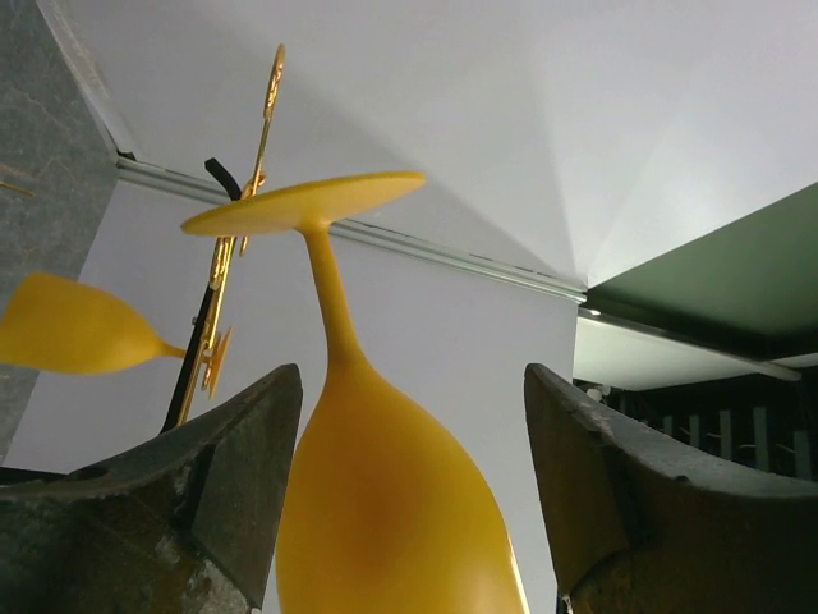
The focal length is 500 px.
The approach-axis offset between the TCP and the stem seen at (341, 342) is 0.5 inches.
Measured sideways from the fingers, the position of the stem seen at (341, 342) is 0.8 inches left.
